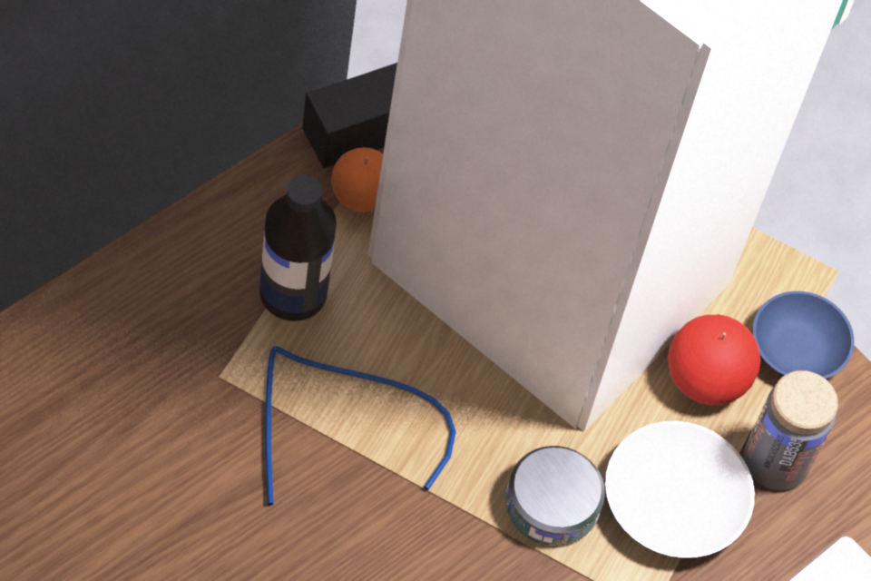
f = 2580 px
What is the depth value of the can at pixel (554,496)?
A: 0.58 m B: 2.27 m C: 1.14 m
B
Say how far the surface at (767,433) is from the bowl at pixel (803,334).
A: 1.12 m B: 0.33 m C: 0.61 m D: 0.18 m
D
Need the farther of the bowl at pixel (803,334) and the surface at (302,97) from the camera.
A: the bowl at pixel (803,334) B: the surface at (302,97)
B
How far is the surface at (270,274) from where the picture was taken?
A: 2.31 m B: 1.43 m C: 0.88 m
A
